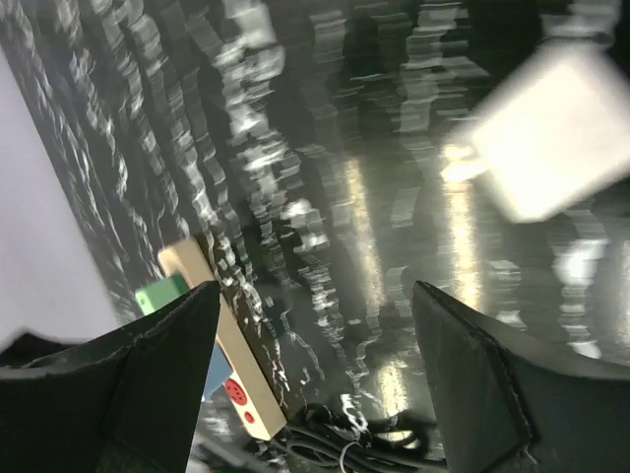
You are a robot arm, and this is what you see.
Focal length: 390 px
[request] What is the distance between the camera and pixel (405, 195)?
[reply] around 9.6 in
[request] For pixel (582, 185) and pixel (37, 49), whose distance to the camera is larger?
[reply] pixel (37, 49)
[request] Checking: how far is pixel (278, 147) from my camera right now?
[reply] around 11.7 in
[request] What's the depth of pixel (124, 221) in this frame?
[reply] around 20.7 in
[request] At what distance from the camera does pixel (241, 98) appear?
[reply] around 11.8 in
